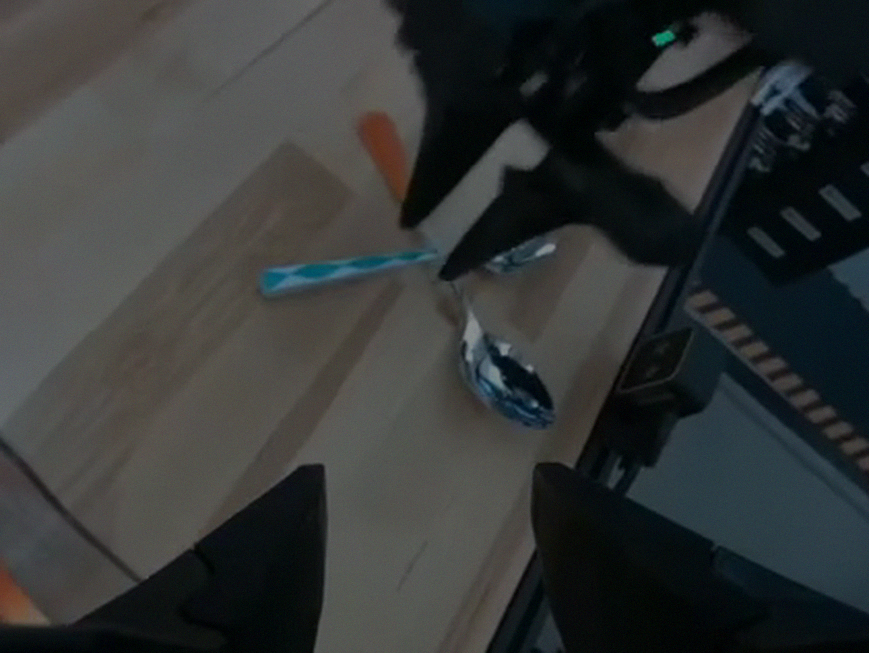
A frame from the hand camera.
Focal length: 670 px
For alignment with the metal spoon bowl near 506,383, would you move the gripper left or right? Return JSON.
{"answer": "right"}
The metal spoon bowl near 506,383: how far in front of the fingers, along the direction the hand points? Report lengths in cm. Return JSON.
{"answer_cm": 23.7}
